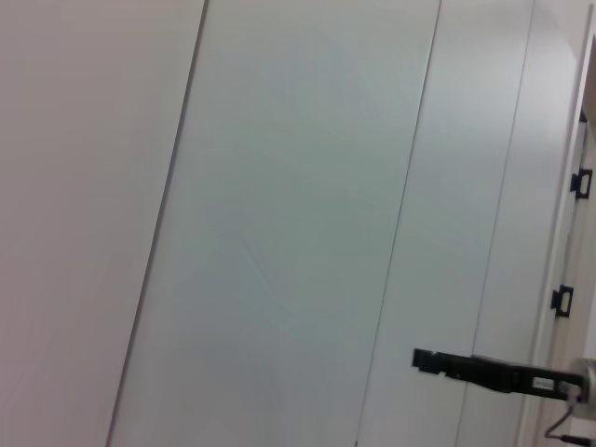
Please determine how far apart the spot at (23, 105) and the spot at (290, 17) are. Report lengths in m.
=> About 0.268 meters
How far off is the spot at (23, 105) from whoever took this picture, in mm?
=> About 340 millimeters
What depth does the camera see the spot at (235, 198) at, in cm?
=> About 48.3 centimeters
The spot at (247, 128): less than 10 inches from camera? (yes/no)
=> No
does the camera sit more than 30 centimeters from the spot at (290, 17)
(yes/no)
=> Yes
